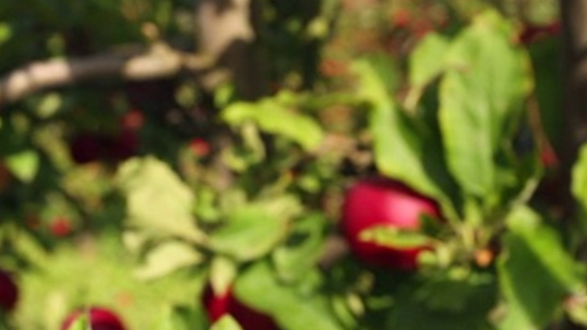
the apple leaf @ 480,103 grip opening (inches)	1.8
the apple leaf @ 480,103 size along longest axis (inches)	4.1
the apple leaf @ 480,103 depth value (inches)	37.3
